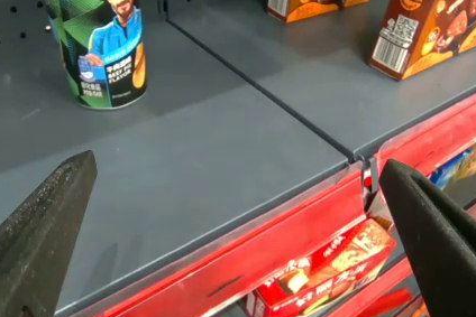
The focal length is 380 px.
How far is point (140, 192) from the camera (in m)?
0.25
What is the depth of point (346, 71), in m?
0.35
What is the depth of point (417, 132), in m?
0.28
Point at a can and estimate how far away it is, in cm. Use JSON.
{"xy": [98, 22], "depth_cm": 25.5}
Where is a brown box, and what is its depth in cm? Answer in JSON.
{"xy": [441, 14], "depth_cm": 30.3}
